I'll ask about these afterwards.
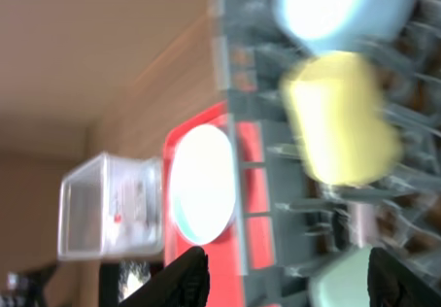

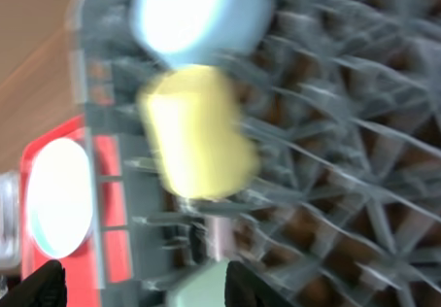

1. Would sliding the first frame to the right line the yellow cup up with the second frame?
No.
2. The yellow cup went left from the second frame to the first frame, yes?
No.
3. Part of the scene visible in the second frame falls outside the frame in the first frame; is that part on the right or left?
Right.
